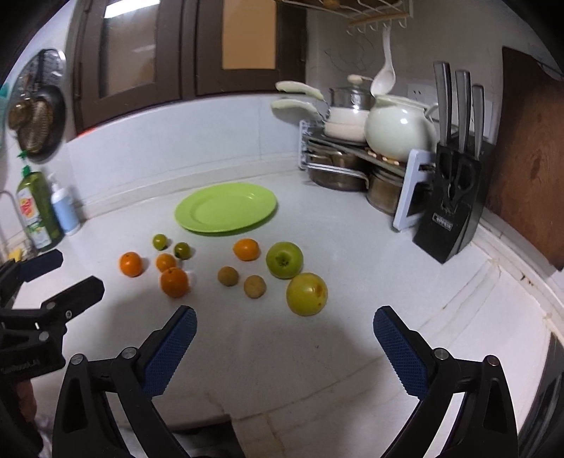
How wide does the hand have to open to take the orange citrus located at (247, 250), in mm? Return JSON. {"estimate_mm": 41}
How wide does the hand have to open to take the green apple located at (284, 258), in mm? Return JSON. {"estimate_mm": 49}
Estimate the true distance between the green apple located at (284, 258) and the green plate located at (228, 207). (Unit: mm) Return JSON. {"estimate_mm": 241}
